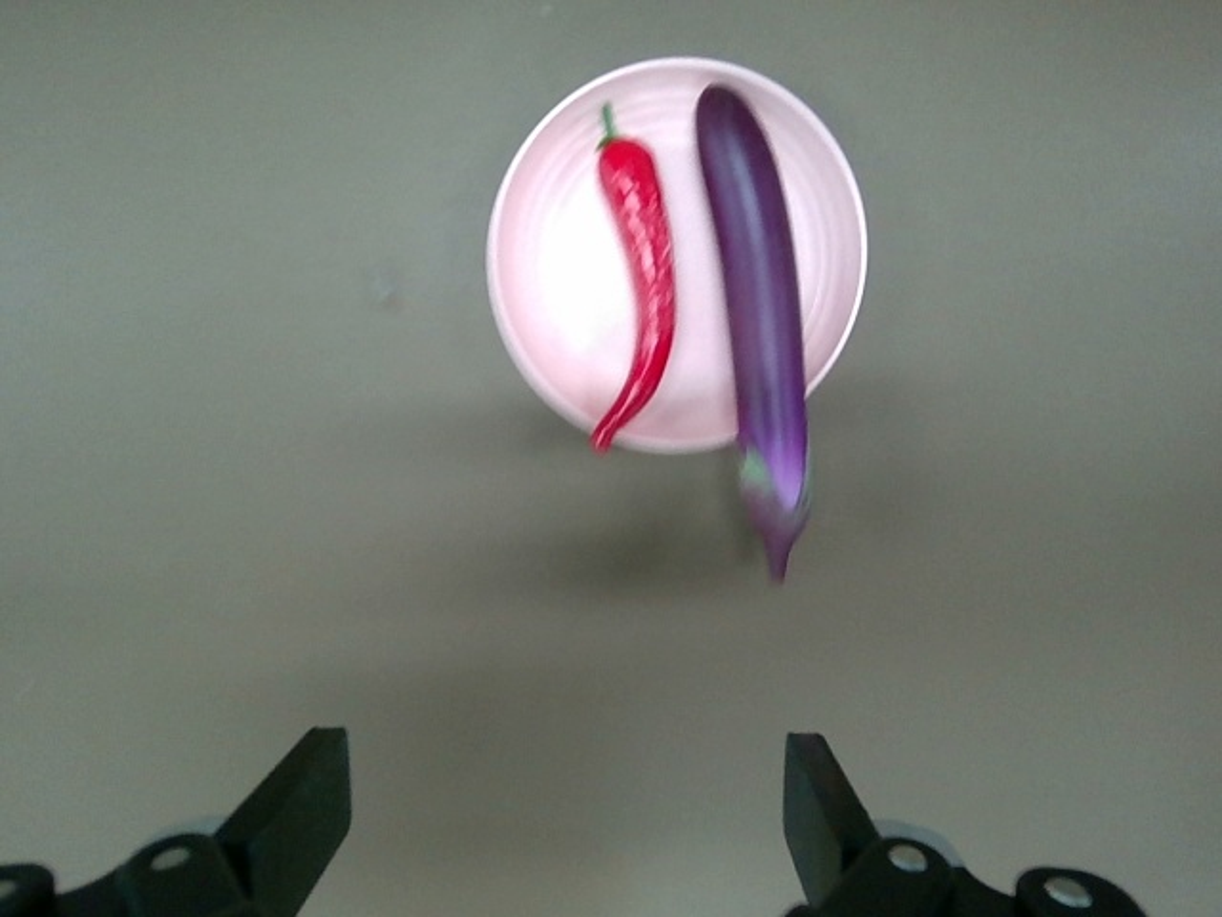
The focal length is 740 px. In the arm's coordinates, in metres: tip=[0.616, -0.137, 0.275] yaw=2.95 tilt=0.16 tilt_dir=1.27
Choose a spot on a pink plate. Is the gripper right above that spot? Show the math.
Pink plate: pixel (558, 268)
Where the gripper would land: (607, 456)
Gap right in the picture ≈ -0.025 m
Gap up in the picture ≈ 0.106 m
Picture right, in the arm's axes = (cos(yaw), sin(yaw)) = (cos(2.95), sin(2.95)) = (-0.982, 0.190)
Picture up, in the arm's axes = (-sin(yaw), cos(yaw)) = (-0.190, -0.982)
Move = gap right × picture right + gap up × picture up = -0.025 × (-0.982, 0.190) + 0.106 × (-0.190, -0.982) = (0.004, -0.109) m
Goal = tip + move = (0.616, -0.137) + (0.004, -0.109) = (0.620, -0.246) m
Length of the move = √(0.004² + (-0.109)²) = 0.109 m
Lined up (within 0.02 m)? 0.109 ≥ 0.02, so no
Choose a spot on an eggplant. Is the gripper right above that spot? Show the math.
Eggplant: pixel (745, 190)
Where the gripper would land: (607, 456)
Gap right in the picture ≈ 0.071 m
Gap up in the picture ≈ 0.142 m
Picture right, in the arm's axes = (cos(yaw), sin(yaw)) = (cos(2.95), sin(2.95)) = (-0.982, 0.190)
Picture up, in the arm's axes = (-sin(yaw), cos(yaw)) = (-0.190, -0.982)
Move = gap right × picture right + gap up × picture up = 0.071 × (-0.982, 0.190) + 0.142 × (-0.190, -0.982) = (-0.097, -0.126) m
Goal = tip + move = (0.616, -0.137) + (-0.097, -0.126) = (0.519, -0.263) m
Length of the move = √((-0.097)² + (-0.126)²) = 0.159 m
Lined up (within 0.02 m)? 0.159 ≥ 0.02, so no
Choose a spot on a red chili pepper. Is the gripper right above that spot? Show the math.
Red chili pepper: pixel (625, 161)
Where the gripper would land: (607, 456)
Gap right in the picture ≈ 0.012 m
Gap up in the picture ≈ 0.158 m
Picture right, in the arm's axes = (cos(yaw), sin(yaw)) = (cos(2.95), sin(2.95)) = (-0.982, 0.190)
Picture up, in the arm's axes = (-sin(yaw), cos(yaw)) = (-0.190, -0.982)
Move = gap right × picture right + gap up × picture up = 0.012 × (-0.982, 0.190) + 0.158 × (-0.190, -0.982) = (-0.042, -0.153) m
Goal = tip + move = (0.616, -0.137) + (-0.042, -0.153) = (0.574, -0.290) m
Length of the move = √((-0.042)² + (-0.153)²) = 0.159 m
Lined up (within 0.02 m)? 0.159 ≥ 0.02, so no
